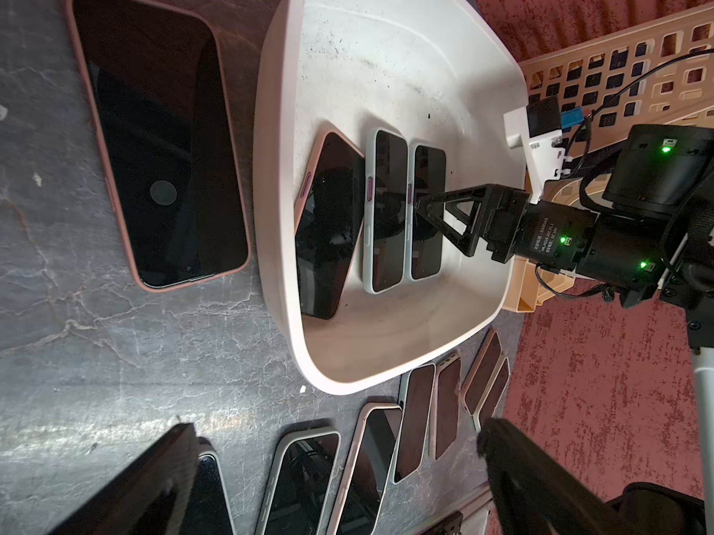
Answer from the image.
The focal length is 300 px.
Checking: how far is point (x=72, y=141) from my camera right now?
The camera depth at point (x=72, y=141) is 146 millimeters.
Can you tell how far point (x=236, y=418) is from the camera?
Point (x=236, y=418) appears at a camera distance of 236 millimeters.
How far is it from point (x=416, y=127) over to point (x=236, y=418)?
Between point (x=416, y=127) and point (x=236, y=418), the distance is 331 millimeters.
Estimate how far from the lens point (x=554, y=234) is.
The camera depth at point (x=554, y=234) is 300 millimeters.
